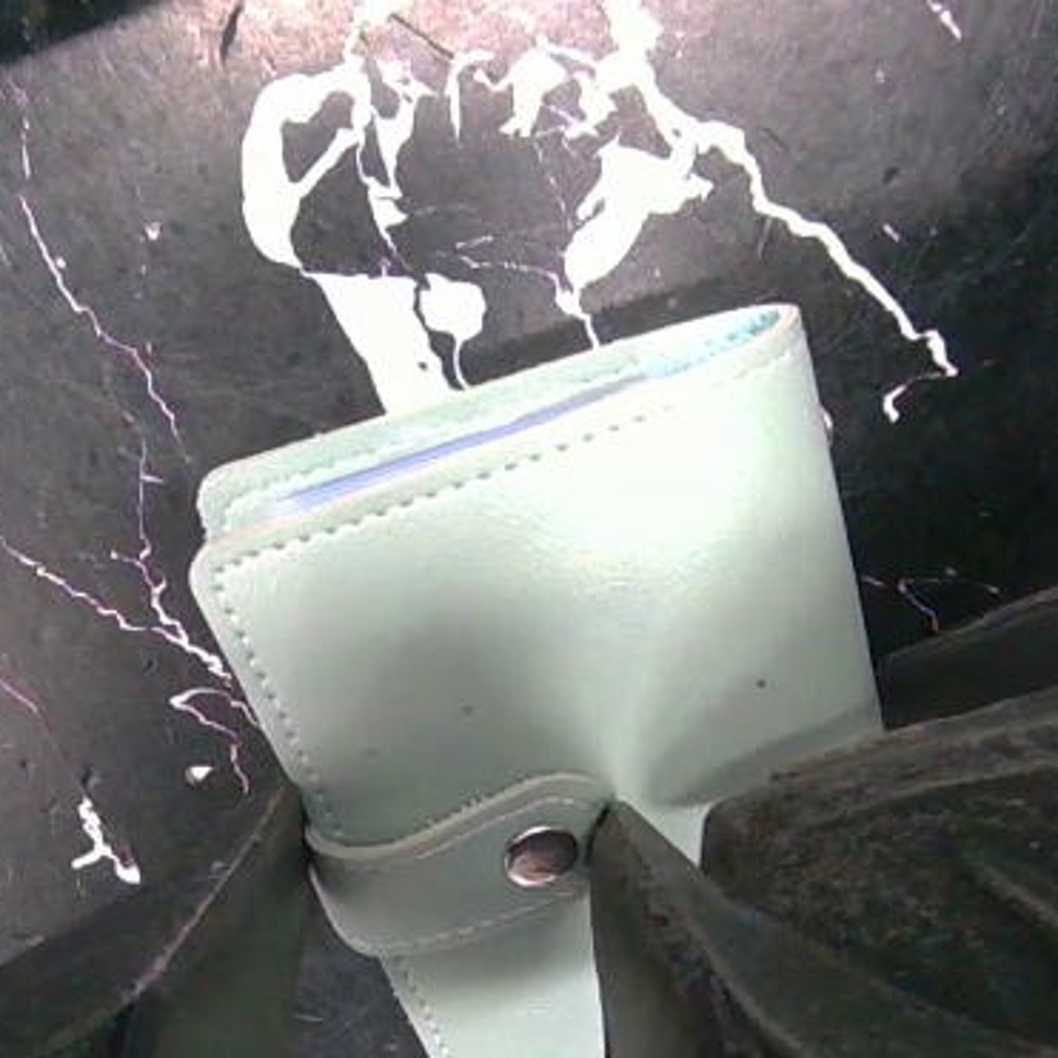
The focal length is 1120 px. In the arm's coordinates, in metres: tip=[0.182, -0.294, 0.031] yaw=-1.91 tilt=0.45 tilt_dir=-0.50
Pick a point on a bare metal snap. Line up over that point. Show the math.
Bare metal snap: at (546, 851)
Spot straight below the gripper: (447, 825)
Error right in the image ≈ 0.013 m
Error up in the image ≈ -0.001 m
Image right, in the arm's axes = (cos(yaw), sin(yaw)) = (cos(-1.91), sin(-1.91)) = (-0.333, -0.943)
Image up, in the arm's axes = (-sin(yaw), cos(yaw)) = (0.943, -0.333)
Move = error right × image right + error up × image up = 0.013 × (-0.333, -0.943) + (-0.001) × (0.943, -0.333) = (-0.005, -0.012) m
Goal = tip + move = (0.182, -0.294) + (-0.005, -0.012) = (0.177, -0.306) m
Distance to move = √((-0.005)² + (-0.012)²) = 0.013 m
Already lined up (within 0.02 m)? 0.013 < 0.02, so yes
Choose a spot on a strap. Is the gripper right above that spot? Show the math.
Strap: at (412, 885)
Spot straight below the gripper: (447, 825)
Error right in the image ≈ -0.005 m
Error up in the image ≈ -0.005 m
Image right, in the arm's axes = (cos(yaw), sin(yaw)) = (cos(-1.91), sin(-1.91)) = (-0.333, -0.943)
Image up, in the arm's axes = (-sin(yaw), cos(yaw)) = (0.943, -0.333)
Move = error right × image right + error up × image up = -0.005 × (-0.333, -0.943) + (-0.005) × (0.943, -0.333) = (-0.003, 0.006) m
Goal = tip + move = (0.182, -0.294) + (-0.003, 0.006) = (0.179, -0.288) m
Distance to move = √((-0.003)² + 0.006²) = 0.007 m
Lined up (within 0.02 m)? 0.007 < 0.02, so yes
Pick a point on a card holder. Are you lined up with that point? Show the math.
Card holder: at (523, 631)
Spot straight below the gripper: (447, 825)
Error right in the image ≈ 0.010 m
Error up in the image ≈ 0.029 m
Image right, in the arm's axes = (cos(yaw), sin(yaw)) = (cos(-1.91), sin(-1.91)) = (-0.333, -0.943)
Image up, in the arm's axes = (-sin(yaw), cos(yaw)) = (0.943, -0.333)
Move = error right × image right + error up × image up = 0.010 × (-0.333, -0.943) + 0.029 × (0.943, -0.333) = (0.024, -0.019) m
Goal = tip + move = (0.182, -0.294) + (0.024, -0.019) = (0.206, -0.313) m
Distance to move = √(0.024² + (-0.019)²) = 0.031 m
Lined up (within 0.02 m)? 0.031 ≥ 0.02, so no
